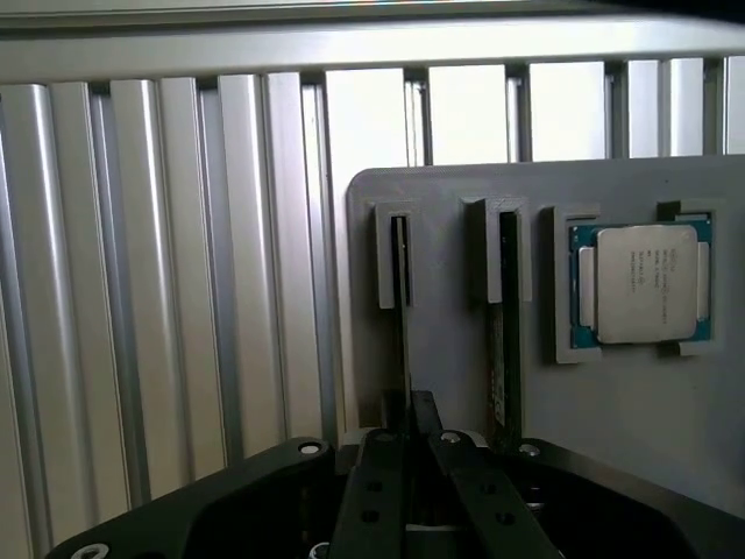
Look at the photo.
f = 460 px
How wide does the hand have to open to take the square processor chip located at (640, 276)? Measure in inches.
2.0 in.
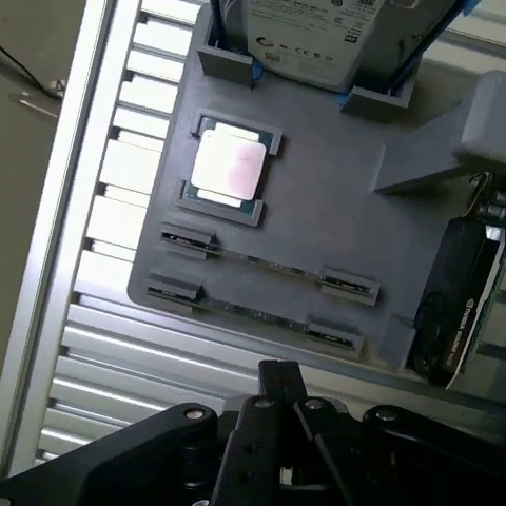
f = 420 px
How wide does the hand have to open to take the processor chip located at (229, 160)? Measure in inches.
1.7 in.
